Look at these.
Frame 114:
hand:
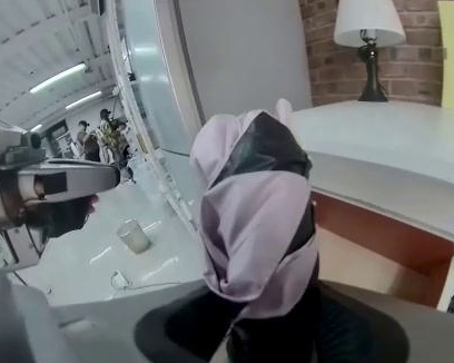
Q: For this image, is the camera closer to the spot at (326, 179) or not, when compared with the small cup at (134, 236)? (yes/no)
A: Yes
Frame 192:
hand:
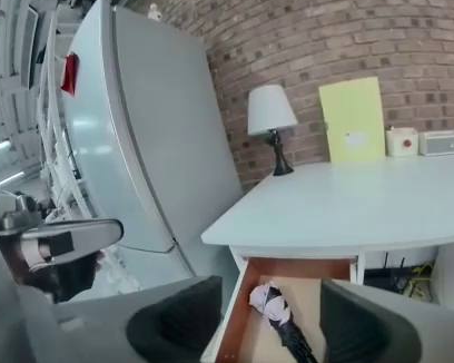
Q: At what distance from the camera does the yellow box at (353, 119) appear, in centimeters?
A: 51.5
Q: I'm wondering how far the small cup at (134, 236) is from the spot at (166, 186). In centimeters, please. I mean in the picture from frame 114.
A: 59.0
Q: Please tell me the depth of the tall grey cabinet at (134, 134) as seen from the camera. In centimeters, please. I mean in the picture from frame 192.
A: 46.4
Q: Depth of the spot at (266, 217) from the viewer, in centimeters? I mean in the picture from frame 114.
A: 7.1
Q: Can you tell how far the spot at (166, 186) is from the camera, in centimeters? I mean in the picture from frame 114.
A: 88.1
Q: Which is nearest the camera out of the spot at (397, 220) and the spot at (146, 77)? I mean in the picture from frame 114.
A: spot at (397, 220)
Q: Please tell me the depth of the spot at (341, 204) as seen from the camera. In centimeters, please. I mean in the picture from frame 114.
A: 21.8
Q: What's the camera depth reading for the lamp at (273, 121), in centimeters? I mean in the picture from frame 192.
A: 58.4
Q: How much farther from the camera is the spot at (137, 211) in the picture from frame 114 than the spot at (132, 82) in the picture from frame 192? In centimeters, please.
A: 132.4
